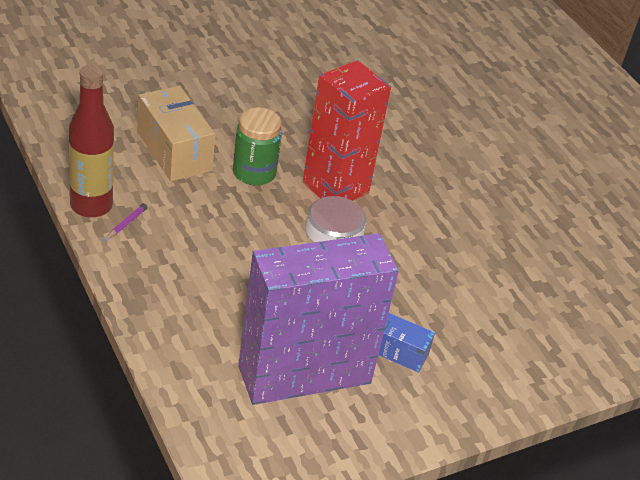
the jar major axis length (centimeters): 11
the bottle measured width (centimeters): 6
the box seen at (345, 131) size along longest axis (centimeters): 20
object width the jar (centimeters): 7
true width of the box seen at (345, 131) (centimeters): 10
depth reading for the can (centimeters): 173
